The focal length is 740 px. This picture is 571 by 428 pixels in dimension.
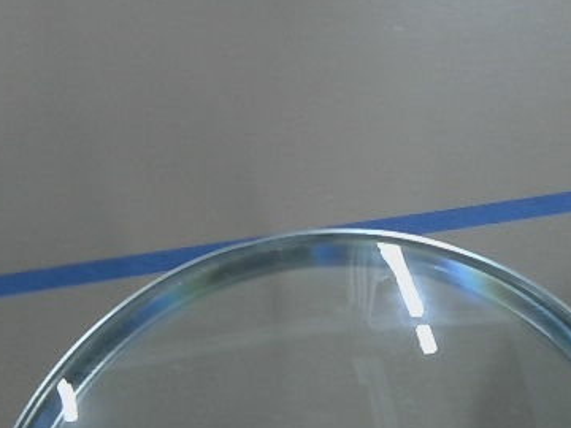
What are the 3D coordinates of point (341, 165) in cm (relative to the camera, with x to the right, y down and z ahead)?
(2.7, -2.3, 35.7)

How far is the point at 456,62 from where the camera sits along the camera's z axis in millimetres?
366

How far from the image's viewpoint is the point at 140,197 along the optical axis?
1.156 ft

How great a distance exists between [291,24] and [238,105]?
0.048 meters

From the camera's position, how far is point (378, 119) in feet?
1.183

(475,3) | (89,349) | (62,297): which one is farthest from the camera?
(475,3)

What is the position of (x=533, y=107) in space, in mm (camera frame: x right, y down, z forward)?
(123, -53, 363)

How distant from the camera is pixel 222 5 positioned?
36.7 centimetres

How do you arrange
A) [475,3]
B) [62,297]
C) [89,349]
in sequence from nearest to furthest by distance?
[89,349]
[62,297]
[475,3]

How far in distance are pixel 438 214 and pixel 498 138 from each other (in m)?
0.049

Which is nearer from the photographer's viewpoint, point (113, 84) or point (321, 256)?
point (321, 256)

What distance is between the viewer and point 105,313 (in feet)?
1.128

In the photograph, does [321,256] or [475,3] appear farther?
[475,3]

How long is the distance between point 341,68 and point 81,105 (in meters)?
0.127

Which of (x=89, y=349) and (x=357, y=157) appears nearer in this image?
(x=89, y=349)

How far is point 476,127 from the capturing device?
36.1cm

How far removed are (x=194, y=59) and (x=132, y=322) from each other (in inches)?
7.55

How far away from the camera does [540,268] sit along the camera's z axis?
35.2 cm

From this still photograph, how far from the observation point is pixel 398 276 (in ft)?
0.747

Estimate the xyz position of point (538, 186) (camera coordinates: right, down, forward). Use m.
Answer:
(0.124, -0.014, 0.358)

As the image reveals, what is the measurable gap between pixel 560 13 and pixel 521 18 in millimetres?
21

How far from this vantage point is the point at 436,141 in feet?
1.180

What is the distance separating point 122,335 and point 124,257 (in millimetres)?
150
